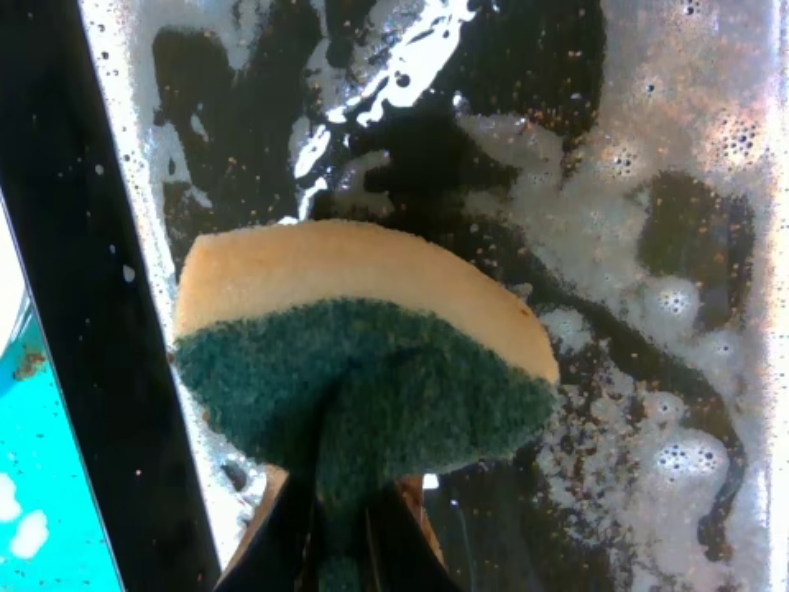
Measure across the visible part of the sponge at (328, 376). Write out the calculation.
Real size ≈ 4.9 cm
Edge pixels: (234, 442), (478, 273)
Size in pixels = sqrt((478 - 234)^2 + (442 - 273)^2) = 297 px
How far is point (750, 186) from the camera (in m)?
0.13
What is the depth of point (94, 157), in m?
0.14
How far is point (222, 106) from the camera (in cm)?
13.9
